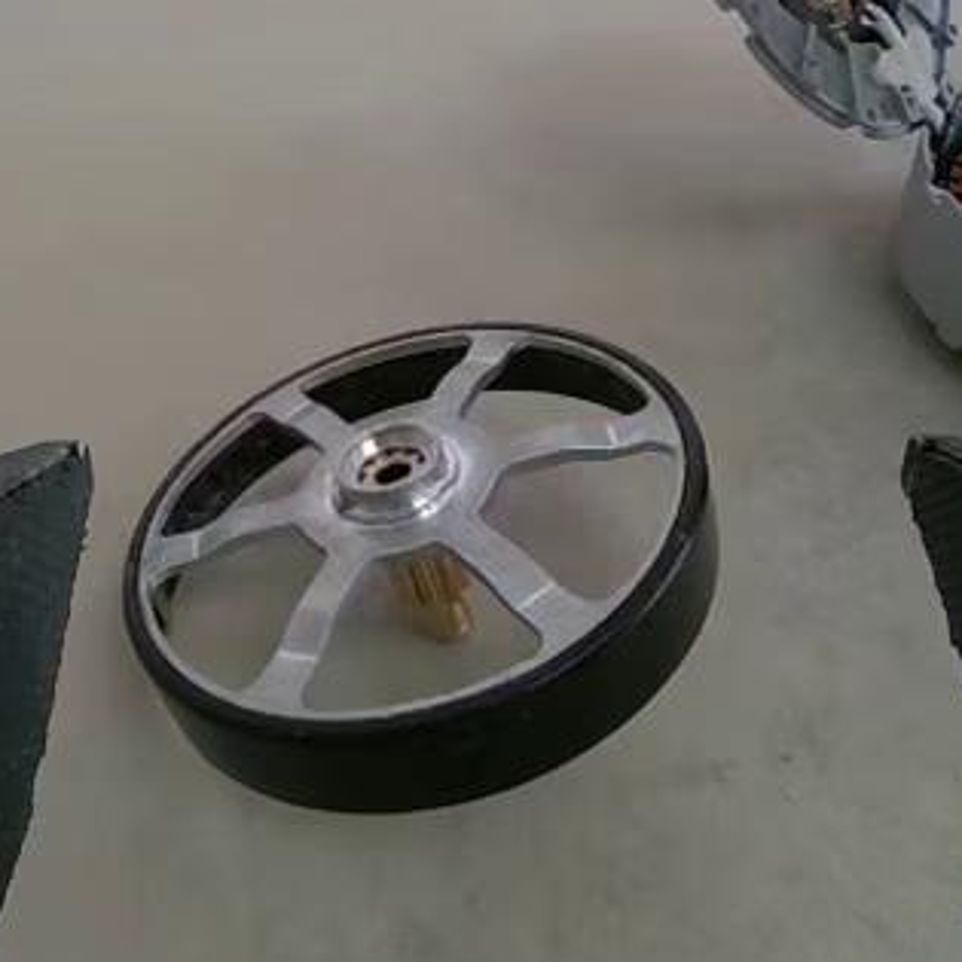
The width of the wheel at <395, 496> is 2.9 inches.
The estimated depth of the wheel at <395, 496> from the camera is 6.4 inches.
